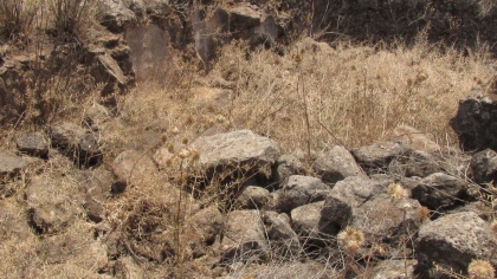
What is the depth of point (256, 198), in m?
4.684
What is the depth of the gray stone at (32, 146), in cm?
524.2
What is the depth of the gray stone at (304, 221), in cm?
420.9
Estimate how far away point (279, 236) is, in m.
4.148
